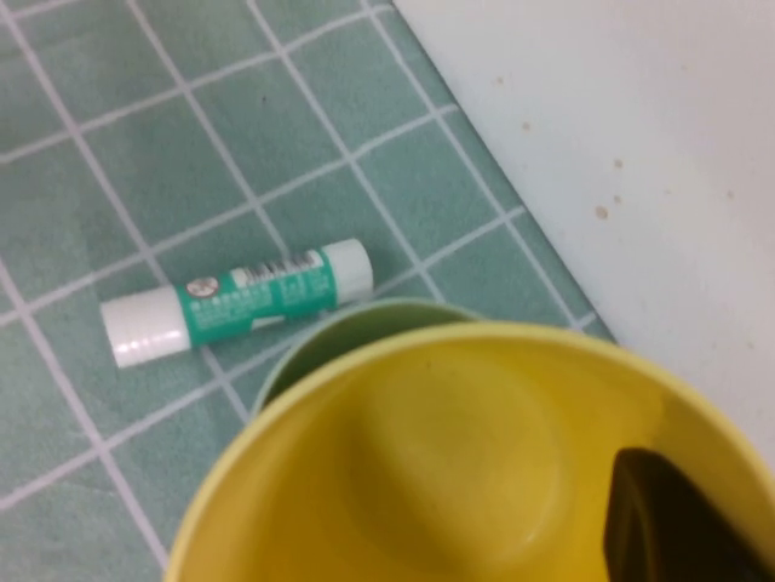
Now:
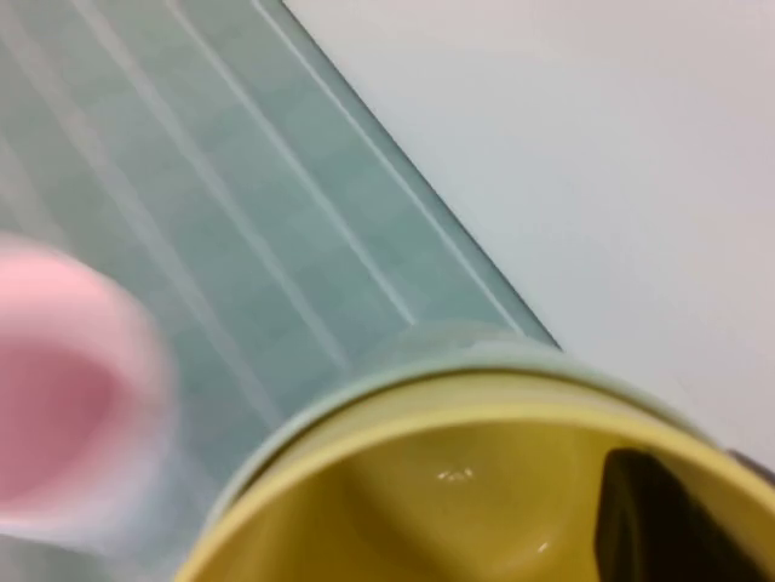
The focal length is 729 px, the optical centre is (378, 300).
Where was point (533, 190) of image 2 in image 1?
out of view
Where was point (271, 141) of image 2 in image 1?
out of view
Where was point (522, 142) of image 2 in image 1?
out of view
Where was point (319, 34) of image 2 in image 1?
out of view
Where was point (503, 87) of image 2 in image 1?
out of view
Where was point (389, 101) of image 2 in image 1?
out of view
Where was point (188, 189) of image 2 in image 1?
out of view
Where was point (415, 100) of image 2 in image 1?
out of view
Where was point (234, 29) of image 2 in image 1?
out of view
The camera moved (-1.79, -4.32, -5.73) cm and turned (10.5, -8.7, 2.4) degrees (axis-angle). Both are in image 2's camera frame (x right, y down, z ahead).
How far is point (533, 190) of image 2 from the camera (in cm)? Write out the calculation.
In image 1: out of view, so can't triangulate
Depth by eye ≈ 31.0 cm
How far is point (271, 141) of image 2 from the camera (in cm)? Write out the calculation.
In image 1: out of view, so can't triangulate
Depth by eye ≈ 39.2 cm
